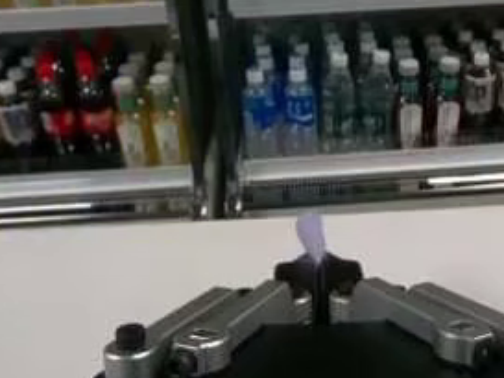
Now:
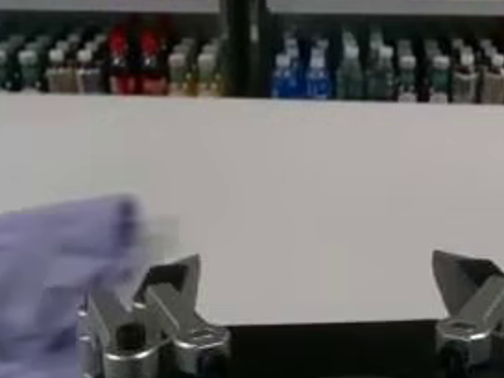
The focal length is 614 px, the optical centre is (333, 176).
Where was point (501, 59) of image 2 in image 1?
out of view
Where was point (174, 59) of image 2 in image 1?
[120, 85]
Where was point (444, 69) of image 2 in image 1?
[453, 72]
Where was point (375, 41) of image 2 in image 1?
[366, 43]
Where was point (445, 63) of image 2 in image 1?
[455, 65]
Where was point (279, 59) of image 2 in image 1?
[250, 75]
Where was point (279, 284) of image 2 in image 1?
out of view
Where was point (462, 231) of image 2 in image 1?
out of view
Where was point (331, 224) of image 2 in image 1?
out of view
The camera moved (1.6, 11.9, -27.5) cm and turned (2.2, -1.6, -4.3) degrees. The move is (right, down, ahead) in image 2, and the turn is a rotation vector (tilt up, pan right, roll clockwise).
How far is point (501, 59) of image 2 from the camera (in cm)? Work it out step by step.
Match in image 1: out of view, so can't triangulate
Depth ≈ 147.2 cm
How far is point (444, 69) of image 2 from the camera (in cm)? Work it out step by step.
Match in image 1: (453, 72)
Lens distortion: small
Without the rotation = (453, 72) rotated by (-2.2, 1.6, 4.3) degrees = (477, 105)
Disparity in y = 105 − 69 = 36 px
Pixels from centre = 105 − 176 = -71 px
Depth = (focal length × move down − pixels from centre × move ahead) ÷ disparity = (614 × 11.9 − (-71) × (-27.5)) ÷ 36 = (7306.6 − 1952.5) ÷ 36 = 5354.1 ÷ 36 = 148.7 cm
